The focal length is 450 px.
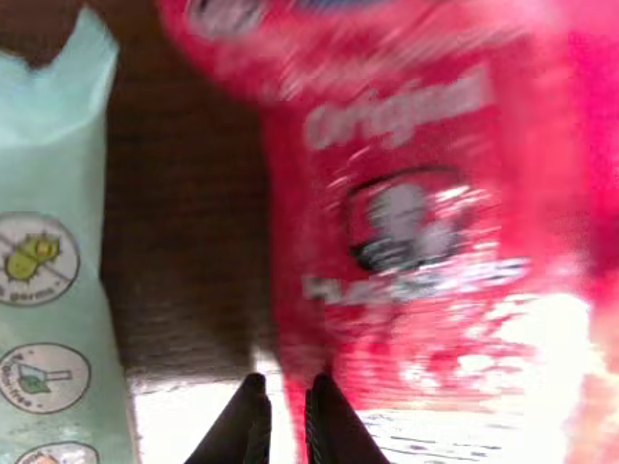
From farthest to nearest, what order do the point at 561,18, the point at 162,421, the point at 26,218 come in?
the point at 162,421 > the point at 561,18 > the point at 26,218

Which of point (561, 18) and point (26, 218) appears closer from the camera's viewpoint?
point (26, 218)

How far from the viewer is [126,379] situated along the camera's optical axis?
8.9 cm

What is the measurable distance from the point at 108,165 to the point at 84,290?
0.084ft

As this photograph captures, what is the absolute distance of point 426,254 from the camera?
86mm

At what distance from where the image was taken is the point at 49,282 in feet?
0.184

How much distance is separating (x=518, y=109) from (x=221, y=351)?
2.85 inches

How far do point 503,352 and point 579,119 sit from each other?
4.9 cm

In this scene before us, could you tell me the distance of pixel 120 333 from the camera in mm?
85

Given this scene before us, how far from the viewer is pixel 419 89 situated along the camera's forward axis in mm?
75

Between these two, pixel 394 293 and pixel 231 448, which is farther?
pixel 394 293

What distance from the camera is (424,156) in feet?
0.259

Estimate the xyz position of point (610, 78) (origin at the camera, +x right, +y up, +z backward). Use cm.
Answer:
(5.0, 2.6, -7.8)

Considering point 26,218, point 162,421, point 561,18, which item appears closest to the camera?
point 26,218

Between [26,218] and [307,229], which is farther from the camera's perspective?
[307,229]

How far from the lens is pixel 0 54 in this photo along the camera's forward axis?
0.059 meters

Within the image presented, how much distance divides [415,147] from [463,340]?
4.3 cm

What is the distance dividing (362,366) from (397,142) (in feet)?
0.151

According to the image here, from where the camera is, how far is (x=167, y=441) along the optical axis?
9.7 cm

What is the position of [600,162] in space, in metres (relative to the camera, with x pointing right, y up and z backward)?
(0.052, 0.013, -0.084)

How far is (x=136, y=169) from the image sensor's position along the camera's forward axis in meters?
0.077

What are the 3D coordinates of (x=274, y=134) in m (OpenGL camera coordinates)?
(-0.006, 0.017, -0.079)
